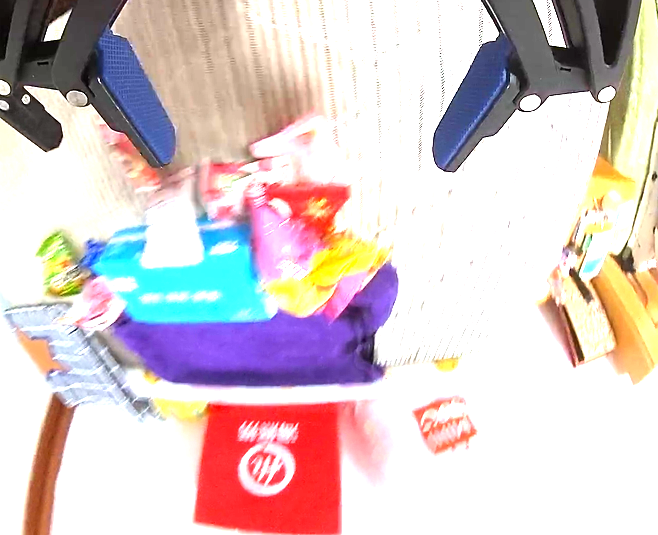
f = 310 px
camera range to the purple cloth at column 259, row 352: 42.3 centimeters
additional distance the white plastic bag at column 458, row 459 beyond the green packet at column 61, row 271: 9.9 centimeters
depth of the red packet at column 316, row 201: 21.7 centimeters
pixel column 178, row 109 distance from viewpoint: 18.9 centimeters
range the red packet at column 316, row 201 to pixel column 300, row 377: 31.3 centimeters
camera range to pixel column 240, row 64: 17.1 centimeters
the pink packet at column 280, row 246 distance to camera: 19.3 centimeters
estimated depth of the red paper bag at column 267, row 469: 41.1 centimeters
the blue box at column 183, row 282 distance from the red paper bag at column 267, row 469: 35.4 centimeters
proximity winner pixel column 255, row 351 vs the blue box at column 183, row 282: the blue box at column 183, row 282
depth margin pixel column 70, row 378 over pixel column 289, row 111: 25.8 centimeters
